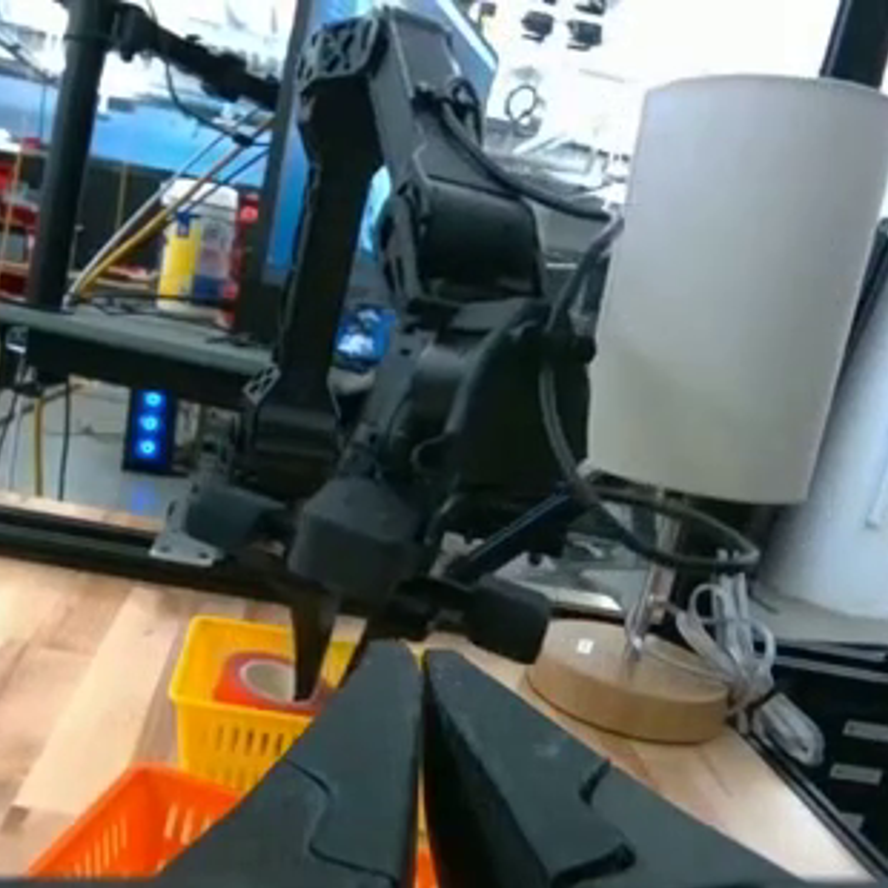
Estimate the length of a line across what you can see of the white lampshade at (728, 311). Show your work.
Physical size ≈ 24.6 cm
Edge pixels: (688, 490), (780, 79)
Apparent size = sqrt((780 - 688)^2 + (490 - 79)^2) = 421 px
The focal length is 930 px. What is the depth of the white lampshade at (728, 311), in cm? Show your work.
Depth = focal length * physical size / apparent size = 930 * 24.6 / 421 = 54.3 cm
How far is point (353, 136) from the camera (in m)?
0.592
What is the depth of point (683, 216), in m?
0.571
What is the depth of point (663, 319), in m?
0.583
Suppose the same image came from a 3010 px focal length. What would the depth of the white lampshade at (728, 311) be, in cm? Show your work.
Depth = focal length * physical size / apparent size = 3010 * 24.6 / 421 = 175.9 cm
